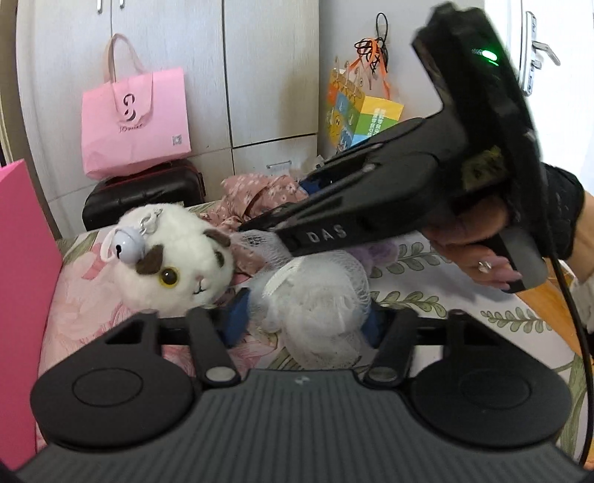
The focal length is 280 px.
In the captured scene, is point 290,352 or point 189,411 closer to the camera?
point 189,411

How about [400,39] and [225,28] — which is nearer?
[400,39]

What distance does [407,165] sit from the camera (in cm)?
11.9

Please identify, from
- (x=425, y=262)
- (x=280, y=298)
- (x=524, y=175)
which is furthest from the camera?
(x=425, y=262)

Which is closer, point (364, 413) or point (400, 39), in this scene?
point (364, 413)

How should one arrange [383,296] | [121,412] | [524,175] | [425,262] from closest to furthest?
[121,412] → [524,175] → [383,296] → [425,262]

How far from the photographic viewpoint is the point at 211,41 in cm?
68.3

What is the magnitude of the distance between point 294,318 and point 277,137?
0.933 meters

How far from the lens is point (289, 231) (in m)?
0.132

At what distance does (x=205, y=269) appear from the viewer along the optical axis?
141mm

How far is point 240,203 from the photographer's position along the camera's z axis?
201 mm

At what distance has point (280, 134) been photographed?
0.976m

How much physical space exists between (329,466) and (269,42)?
0.992 m

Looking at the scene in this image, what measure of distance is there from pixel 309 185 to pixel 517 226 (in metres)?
0.156

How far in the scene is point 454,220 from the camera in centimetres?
13.4

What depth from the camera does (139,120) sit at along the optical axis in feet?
2.003

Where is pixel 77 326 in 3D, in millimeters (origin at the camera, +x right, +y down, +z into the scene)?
(-164, 72, 146)

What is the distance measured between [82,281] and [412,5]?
0.787 meters

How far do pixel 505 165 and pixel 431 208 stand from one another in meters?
0.041

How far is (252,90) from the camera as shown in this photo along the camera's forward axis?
2.748 feet

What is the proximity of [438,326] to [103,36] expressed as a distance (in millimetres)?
958

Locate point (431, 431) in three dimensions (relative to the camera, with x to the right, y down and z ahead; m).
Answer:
(0.026, 0.040, 0.039)

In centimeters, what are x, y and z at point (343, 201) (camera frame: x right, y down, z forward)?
(2.0, -1.2, 12.2)
